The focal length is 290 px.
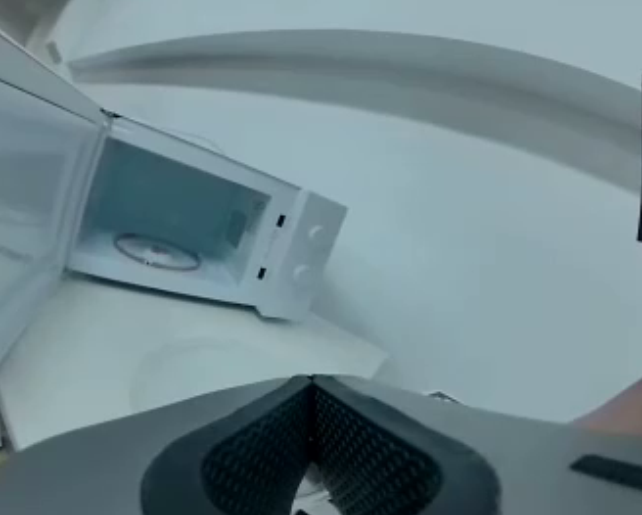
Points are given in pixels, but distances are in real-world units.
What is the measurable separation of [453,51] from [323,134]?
429 mm

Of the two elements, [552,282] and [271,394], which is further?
[552,282]

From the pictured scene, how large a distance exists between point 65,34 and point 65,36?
0.018m

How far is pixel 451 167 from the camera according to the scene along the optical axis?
699 millimetres

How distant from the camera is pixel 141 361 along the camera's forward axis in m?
0.309

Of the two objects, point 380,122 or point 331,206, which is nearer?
point 331,206

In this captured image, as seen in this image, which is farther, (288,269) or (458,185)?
(458,185)

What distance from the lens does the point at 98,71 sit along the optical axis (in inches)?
65.28

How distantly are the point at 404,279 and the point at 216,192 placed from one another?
0.506 meters

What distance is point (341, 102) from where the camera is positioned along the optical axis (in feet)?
2.723

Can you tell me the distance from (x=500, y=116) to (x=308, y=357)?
2.393 ft

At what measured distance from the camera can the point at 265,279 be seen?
1.770 feet

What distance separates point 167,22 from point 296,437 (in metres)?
1.641

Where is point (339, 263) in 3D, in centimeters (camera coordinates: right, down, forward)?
(5.2, 1.7, 81.8)

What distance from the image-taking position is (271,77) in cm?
94.8

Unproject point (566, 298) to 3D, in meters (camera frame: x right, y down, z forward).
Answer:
(0.570, 0.105, 0.578)

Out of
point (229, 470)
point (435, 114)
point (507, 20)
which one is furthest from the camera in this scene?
point (435, 114)

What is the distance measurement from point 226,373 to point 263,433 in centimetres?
32.3

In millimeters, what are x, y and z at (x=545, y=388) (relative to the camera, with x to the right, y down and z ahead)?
(530, 319, 584)

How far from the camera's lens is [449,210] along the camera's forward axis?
0.700 m

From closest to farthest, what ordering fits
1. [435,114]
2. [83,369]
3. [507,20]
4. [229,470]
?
[229,470], [83,369], [507,20], [435,114]

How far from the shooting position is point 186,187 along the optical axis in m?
0.610

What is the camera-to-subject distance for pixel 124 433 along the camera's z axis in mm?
63
